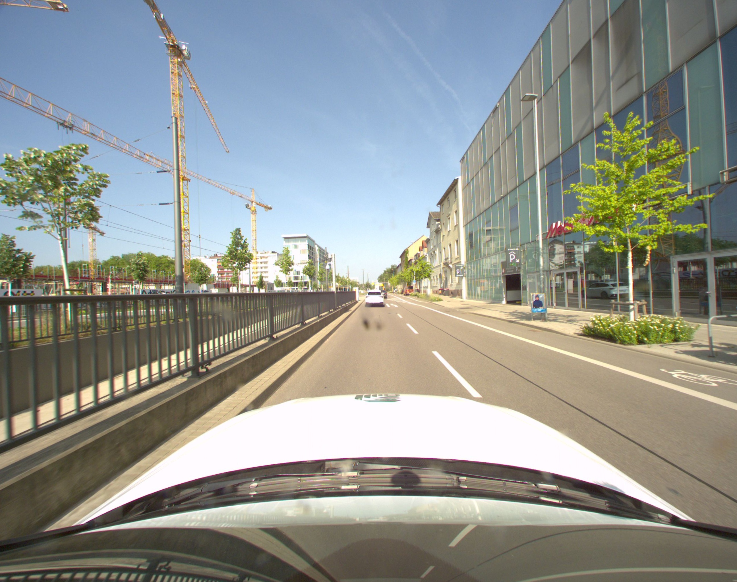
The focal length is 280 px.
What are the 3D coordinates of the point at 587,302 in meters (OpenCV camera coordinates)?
(11.47, 0.68, 14.78)

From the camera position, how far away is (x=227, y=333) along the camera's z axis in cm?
416

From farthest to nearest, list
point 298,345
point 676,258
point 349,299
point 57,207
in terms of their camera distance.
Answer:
point 349,299
point 676,258
point 57,207
point 298,345

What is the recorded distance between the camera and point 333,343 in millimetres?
8069

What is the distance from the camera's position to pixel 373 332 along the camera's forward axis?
33.2 ft

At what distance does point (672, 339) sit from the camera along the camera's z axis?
7.60 meters

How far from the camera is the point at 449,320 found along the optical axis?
14369 mm

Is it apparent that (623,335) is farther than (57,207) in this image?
No

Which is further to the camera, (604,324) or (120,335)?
(604,324)

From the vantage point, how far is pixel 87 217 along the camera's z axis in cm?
826

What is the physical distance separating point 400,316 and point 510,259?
33.3 feet

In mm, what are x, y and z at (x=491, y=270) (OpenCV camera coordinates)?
(11371, -1819, 26617)

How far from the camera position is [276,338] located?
588cm

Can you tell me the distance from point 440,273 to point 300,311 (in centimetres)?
4199

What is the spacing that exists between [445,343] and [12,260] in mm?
28789

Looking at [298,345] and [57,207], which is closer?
[298,345]

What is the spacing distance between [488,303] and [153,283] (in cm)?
6206

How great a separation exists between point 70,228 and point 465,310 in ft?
68.1

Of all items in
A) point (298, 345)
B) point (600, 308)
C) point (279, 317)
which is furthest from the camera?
point (600, 308)

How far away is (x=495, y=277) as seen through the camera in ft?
85.3

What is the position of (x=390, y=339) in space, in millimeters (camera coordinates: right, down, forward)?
(554, 1577, 8846)

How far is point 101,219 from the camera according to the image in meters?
9.05

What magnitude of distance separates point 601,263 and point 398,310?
34.0 m
